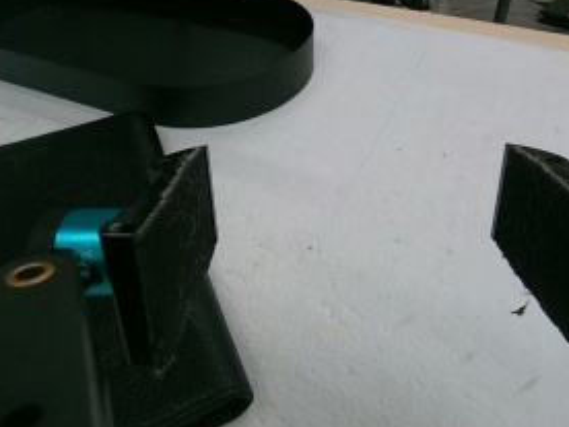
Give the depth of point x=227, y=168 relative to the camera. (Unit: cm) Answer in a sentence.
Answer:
I'd estimate 25.5 cm.
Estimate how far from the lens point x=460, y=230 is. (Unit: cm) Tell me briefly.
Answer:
Roughly 21.2 cm.
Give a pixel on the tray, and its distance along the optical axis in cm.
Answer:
x=130, y=40, 37.8 cm
